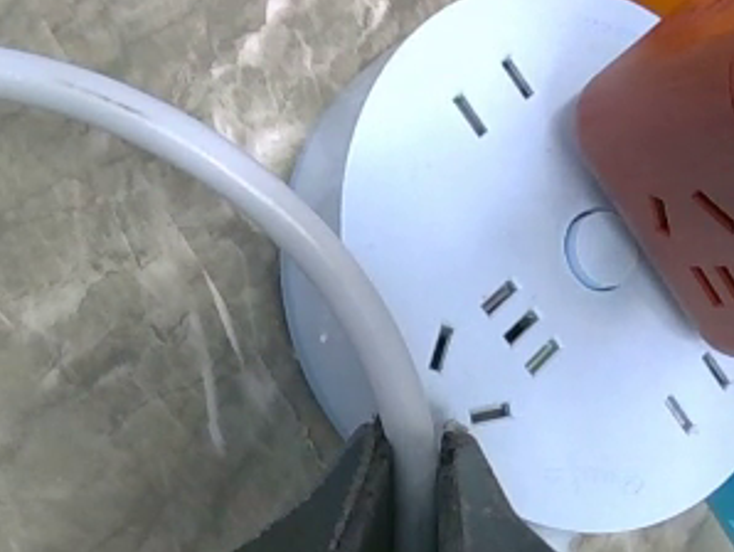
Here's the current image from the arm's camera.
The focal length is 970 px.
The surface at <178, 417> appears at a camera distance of 16.5 centimeters.
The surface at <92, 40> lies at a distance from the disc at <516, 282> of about 8.2 centimeters.
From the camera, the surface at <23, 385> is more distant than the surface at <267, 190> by 2.2 centimeters.
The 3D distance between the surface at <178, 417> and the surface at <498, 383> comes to 5.4 centimeters.
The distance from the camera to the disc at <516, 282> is 16.0 centimeters.
